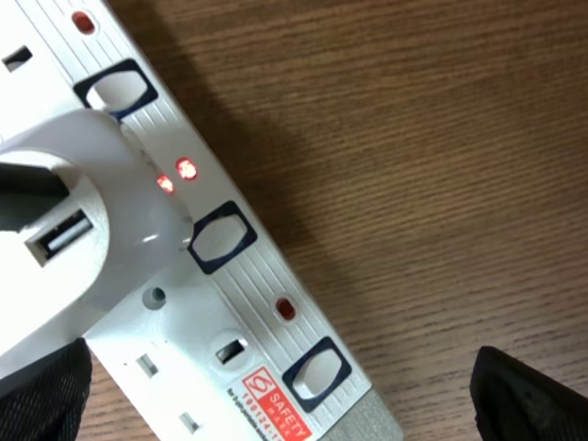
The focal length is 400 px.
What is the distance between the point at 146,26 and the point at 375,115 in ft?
0.290

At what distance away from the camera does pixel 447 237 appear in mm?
151

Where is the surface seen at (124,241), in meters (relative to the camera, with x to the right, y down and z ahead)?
(-0.038, 0.005, 0.087)

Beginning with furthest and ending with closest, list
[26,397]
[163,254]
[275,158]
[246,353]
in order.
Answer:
[275,158]
[246,353]
[163,254]
[26,397]

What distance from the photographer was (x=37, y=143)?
8.5cm

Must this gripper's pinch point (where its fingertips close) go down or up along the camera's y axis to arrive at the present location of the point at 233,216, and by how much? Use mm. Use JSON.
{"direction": "up", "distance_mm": 36}

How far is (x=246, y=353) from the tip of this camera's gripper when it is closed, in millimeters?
31

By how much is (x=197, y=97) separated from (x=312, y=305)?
84 mm

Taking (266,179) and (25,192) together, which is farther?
(266,179)

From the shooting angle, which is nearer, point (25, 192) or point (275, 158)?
point (25, 192)

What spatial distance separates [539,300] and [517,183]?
0.151ft

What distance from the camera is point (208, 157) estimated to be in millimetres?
127

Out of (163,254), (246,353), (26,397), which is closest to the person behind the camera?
(26,397)

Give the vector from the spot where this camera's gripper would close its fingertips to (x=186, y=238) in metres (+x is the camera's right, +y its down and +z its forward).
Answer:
(-0.024, -0.030, 0.007)

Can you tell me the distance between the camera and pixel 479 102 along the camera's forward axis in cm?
14.9

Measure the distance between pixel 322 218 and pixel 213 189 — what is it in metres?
0.043

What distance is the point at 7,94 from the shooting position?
113mm

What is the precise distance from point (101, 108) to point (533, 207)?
0.155 meters

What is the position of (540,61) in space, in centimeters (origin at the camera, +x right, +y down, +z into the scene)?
(9.2, -5.9, 14.9)

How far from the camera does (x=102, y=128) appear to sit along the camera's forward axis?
9.0 cm

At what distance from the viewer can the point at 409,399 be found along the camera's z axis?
0.153 m

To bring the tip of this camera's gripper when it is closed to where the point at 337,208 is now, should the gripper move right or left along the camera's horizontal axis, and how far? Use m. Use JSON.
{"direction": "right", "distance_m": 0.019}

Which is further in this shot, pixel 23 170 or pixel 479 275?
pixel 479 275

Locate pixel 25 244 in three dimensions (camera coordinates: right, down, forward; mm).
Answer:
(-58, 5, 83)

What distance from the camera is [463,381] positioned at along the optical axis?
154 mm

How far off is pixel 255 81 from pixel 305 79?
0.060ft

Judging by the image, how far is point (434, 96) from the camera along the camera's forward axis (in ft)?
0.483
